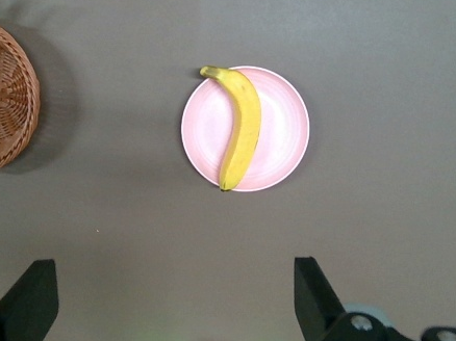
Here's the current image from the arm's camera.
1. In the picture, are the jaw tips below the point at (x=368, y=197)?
Yes.
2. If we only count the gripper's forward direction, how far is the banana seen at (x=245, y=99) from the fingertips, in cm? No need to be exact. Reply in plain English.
43 centimetres or so.
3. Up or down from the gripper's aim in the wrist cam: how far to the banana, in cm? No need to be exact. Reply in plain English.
Nudge it 4 centimetres up.
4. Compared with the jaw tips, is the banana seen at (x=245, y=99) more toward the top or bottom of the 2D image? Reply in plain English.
The banana seen at (x=245, y=99) is closer to the top edge than the jaw tips.
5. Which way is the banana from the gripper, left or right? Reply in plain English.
Hmm, right.
